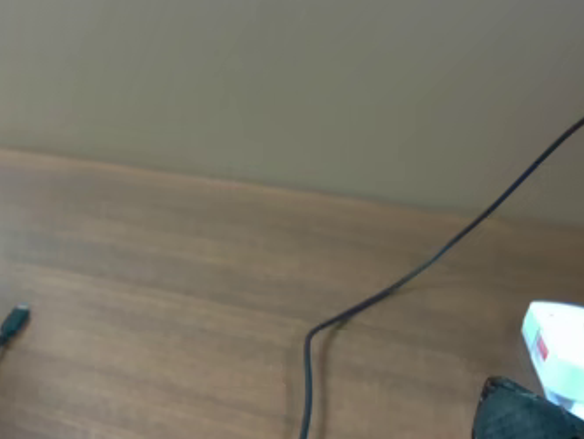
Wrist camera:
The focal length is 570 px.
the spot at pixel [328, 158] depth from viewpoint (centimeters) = 62.9
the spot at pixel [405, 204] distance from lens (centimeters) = 63.8
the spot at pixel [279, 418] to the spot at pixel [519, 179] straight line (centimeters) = 38.3
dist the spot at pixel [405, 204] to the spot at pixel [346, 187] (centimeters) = 6.5
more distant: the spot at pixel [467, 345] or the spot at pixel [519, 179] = spot at pixel [519, 179]
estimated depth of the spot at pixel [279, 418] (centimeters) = 34.6
